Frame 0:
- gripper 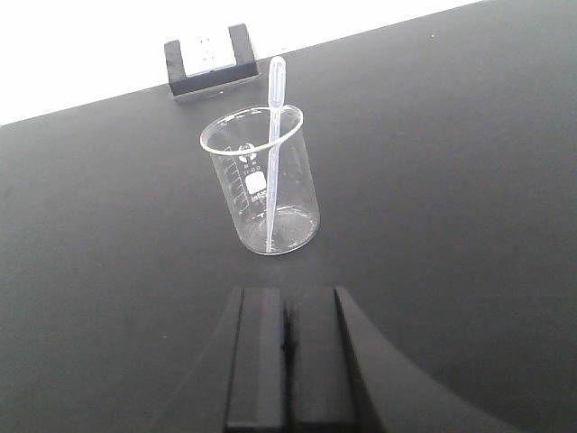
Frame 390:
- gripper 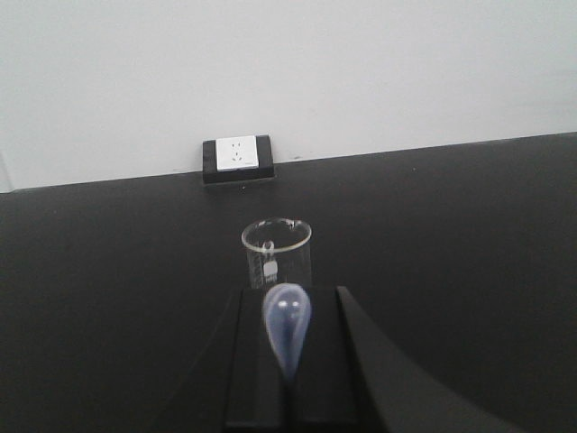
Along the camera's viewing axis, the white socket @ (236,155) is 36.6 inches out.
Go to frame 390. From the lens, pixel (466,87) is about 37.6 inches away.
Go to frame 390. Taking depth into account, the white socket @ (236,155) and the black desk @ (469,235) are 19.4 inches apart.
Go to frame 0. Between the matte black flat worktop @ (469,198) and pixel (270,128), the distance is 6.5 inches.
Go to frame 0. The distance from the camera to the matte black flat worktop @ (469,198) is 13.7 inches.
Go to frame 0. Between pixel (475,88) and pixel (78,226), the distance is 17.9 inches.
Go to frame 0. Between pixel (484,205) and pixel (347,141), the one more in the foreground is pixel (484,205).
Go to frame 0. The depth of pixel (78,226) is 17.7 inches.
